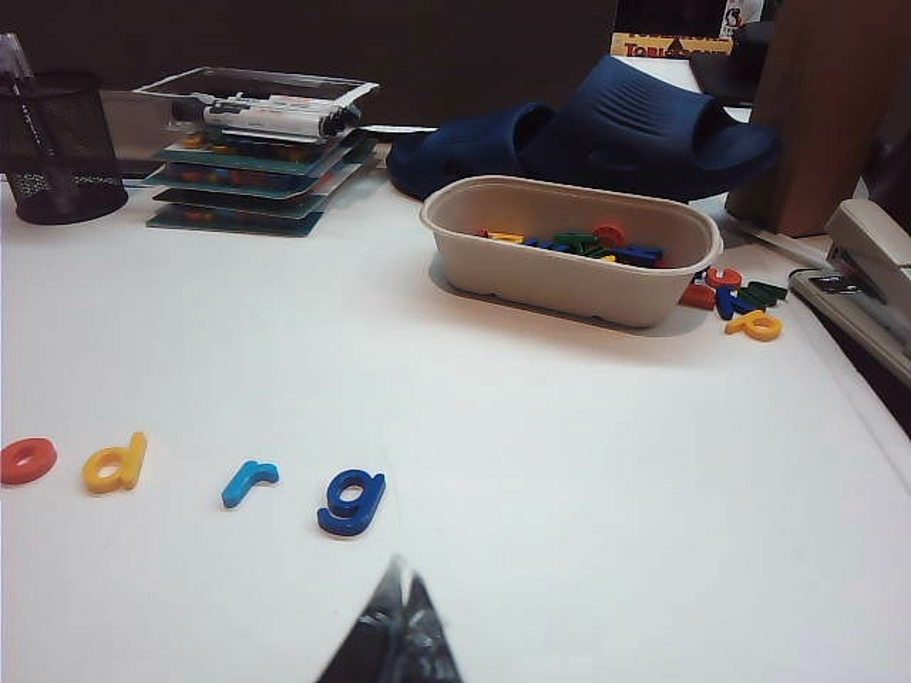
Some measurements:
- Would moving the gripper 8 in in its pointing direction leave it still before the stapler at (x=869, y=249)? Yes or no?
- Yes
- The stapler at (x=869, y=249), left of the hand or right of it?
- Measured against the claw, the stapler at (x=869, y=249) lies right.
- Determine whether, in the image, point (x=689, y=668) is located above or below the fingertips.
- Point (x=689, y=668) appears below the fingertips in the image.
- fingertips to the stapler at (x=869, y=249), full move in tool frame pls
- Measured from the fingertips in the gripper frame, the stapler at (x=869, y=249) lies 9.6 in right, 3.0 in down and 11.8 in forward.
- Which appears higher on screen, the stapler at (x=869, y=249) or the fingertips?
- The stapler at (x=869, y=249) is higher in the photo.
